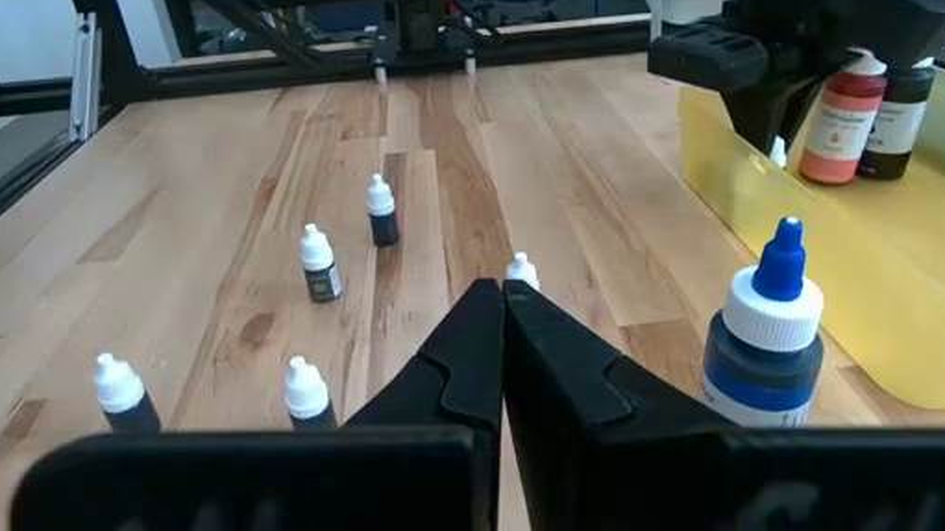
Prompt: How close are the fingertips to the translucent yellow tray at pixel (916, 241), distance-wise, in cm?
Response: 36.9 cm

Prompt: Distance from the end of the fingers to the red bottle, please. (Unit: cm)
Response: 38.3 cm

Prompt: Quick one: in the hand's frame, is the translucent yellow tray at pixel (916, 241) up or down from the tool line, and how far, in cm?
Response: down by 9.3 cm

